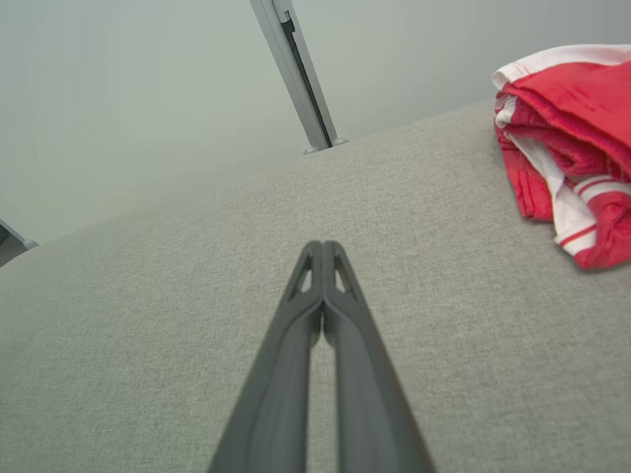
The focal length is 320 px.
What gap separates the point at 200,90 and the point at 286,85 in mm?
180

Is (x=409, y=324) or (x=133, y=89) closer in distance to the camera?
(x=409, y=324)

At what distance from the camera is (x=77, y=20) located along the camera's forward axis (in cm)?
59.1

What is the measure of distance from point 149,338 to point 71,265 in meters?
0.256

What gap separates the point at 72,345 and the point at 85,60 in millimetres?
618

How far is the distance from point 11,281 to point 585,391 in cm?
67.7

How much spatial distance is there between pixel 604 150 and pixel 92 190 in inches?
40.55

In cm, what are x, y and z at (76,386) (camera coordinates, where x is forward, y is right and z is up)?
(25.6, -18.9, -11.9)

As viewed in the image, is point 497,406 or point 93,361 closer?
point 497,406

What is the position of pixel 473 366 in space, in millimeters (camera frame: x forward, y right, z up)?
(163, 81, -67)

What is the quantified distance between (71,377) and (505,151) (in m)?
0.408

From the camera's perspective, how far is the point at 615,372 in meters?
0.139

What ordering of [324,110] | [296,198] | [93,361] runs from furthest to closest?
[324,110] → [296,198] → [93,361]

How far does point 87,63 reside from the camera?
2.112ft

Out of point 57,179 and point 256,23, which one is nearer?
point 256,23

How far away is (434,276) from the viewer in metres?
0.207

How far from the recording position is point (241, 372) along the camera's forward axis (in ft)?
0.684

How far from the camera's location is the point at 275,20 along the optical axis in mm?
571

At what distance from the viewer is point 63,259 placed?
1.507 feet

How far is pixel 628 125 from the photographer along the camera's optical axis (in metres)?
0.163

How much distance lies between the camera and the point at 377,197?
0.288 metres

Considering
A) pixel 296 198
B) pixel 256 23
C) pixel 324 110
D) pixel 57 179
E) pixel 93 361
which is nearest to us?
pixel 93 361

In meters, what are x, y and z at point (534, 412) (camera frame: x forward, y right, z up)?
(0.141, 0.099, -0.080)
